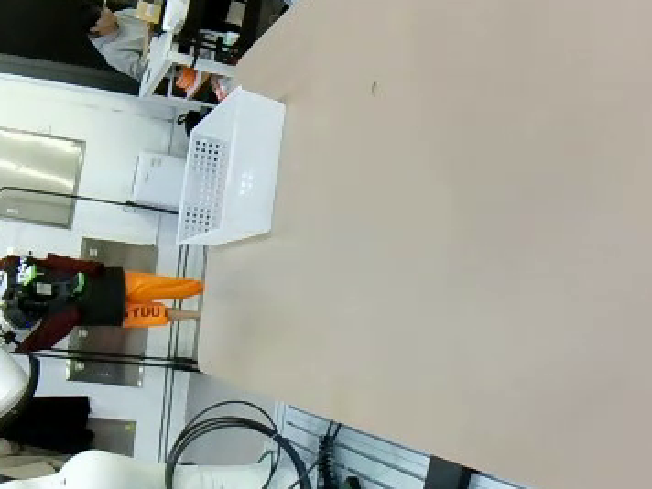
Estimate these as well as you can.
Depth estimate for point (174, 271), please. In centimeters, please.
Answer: Depth: 447.1 cm.
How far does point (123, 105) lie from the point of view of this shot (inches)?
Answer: It's roughly 173.2 in from the lens.
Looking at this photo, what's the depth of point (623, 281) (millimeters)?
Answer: It's about 372 mm away.
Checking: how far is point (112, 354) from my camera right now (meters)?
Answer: 4.223 m, roughly.
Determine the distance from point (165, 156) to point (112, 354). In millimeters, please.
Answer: Roughly 1365 mm.
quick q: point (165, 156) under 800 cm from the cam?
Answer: yes
